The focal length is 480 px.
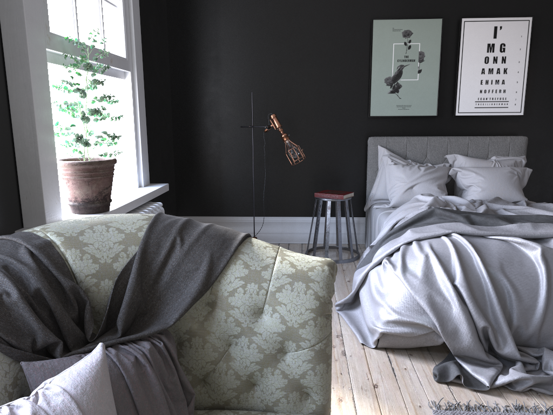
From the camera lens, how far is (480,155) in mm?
5445

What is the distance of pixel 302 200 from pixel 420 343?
119 inches

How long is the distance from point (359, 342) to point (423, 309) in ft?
1.64

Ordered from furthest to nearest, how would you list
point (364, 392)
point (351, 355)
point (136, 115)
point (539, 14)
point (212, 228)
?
point (539, 14) → point (136, 115) → point (351, 355) → point (364, 392) → point (212, 228)

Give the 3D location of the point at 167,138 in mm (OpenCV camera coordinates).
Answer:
(-1261, -915, 5547)

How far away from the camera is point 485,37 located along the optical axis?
17.4 feet

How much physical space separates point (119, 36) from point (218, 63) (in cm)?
185

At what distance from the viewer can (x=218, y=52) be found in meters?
5.54

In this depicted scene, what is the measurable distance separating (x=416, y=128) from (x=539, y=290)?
2.97 m

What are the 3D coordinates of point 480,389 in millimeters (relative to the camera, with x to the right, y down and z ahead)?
(1131, 958, 2657)

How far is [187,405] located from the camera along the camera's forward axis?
65.8 inches

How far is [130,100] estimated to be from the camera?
161 inches

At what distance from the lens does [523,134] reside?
5542mm

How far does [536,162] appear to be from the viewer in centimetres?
560

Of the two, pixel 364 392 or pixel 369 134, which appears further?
pixel 369 134

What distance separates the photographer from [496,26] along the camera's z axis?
528cm

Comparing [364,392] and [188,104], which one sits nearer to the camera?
[364,392]

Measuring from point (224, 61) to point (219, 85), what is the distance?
0.27 m

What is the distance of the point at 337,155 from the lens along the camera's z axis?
570cm

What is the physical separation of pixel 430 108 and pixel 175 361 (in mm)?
4721

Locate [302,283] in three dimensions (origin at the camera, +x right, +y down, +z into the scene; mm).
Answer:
(99, 250, 1805)

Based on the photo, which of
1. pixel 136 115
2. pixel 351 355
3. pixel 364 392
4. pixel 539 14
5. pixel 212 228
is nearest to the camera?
pixel 212 228

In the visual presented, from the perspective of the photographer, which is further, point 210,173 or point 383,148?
point 210,173
